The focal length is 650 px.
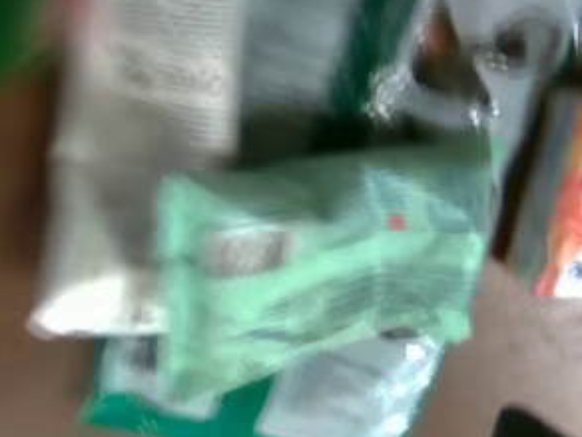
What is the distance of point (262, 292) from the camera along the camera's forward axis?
204mm

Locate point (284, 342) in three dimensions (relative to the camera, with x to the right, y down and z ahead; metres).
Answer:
(-0.003, 0.040, 0.213)

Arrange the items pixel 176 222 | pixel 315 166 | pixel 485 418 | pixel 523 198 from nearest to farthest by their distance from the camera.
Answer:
pixel 176 222 < pixel 315 166 < pixel 523 198 < pixel 485 418

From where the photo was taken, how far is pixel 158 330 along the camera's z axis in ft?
0.82

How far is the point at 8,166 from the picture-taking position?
9.64 inches

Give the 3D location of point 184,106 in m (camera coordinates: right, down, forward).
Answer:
(-0.037, -0.039, 0.221)

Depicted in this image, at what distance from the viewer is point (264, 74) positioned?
9.19 inches

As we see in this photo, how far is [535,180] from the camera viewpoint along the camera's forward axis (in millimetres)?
251

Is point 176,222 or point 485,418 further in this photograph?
point 485,418

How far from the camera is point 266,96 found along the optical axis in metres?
0.24

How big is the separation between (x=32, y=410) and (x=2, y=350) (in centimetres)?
3.2

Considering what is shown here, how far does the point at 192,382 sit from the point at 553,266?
0.14 m

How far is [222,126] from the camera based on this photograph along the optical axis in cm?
22.7

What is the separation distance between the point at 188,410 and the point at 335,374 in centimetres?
6.5

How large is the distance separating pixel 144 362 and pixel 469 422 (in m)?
0.14

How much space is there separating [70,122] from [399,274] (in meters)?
0.13

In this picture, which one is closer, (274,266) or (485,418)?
(274,266)

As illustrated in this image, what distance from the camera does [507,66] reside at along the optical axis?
0.788 ft

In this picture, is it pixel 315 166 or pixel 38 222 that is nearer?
pixel 315 166

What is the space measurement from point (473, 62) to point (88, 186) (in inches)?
5.82

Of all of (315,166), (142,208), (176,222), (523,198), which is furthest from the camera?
(523,198)

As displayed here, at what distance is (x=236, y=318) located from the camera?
7.99 inches

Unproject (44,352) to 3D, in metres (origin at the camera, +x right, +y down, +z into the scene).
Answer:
(-0.107, 0.058, 0.272)
